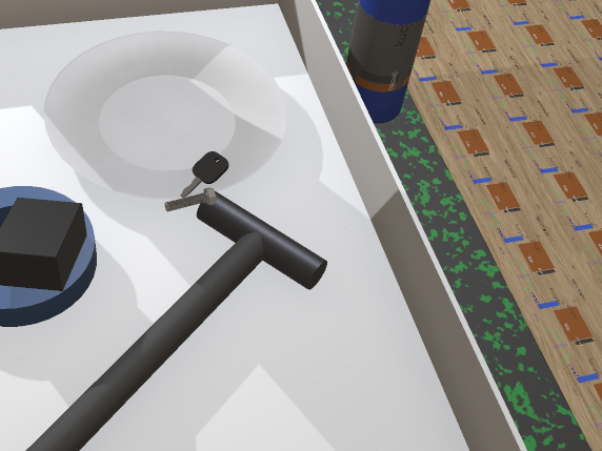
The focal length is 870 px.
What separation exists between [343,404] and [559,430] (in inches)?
6.25

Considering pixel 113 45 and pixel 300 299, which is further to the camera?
pixel 113 45

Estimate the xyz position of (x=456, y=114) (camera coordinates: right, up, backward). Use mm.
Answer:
(392, 282, -2208)

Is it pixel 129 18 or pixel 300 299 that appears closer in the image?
pixel 300 299

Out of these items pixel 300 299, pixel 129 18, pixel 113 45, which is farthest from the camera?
pixel 129 18

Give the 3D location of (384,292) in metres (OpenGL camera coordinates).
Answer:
(0.066, -0.053, -0.691)

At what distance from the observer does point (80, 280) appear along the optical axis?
645mm

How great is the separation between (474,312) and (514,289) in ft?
4.039

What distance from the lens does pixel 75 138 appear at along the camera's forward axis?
29.18 inches

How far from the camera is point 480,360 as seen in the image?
577mm

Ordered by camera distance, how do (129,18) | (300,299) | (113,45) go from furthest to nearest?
(129,18) > (113,45) > (300,299)

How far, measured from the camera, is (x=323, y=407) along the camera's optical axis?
0.623 m

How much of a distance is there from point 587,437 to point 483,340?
112.4 centimetres

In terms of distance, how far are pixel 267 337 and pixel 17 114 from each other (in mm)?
312

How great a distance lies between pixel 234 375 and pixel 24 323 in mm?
157

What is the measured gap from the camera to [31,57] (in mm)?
817

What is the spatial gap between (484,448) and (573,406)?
121.5 cm

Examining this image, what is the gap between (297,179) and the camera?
2.483 ft

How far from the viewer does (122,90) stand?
79.6 cm

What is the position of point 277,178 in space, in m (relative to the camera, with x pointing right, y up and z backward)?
(-0.020, 0.041, -0.755)

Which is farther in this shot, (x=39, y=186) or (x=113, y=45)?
(x=113, y=45)

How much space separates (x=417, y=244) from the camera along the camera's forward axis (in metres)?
0.647

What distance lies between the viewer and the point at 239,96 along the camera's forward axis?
0.802 m
